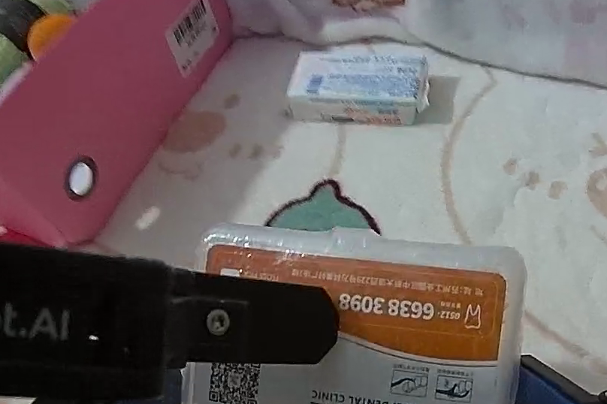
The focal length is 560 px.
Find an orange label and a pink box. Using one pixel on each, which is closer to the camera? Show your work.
Orange label: pixel (425, 312), depth: about 12.2 cm
Pink box: pixel (66, 138), depth: about 25.7 cm
Comparison: 12.2 < 25.7
Closer: orange label
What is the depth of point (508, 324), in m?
0.12
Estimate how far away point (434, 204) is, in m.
0.27
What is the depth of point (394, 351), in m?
0.12
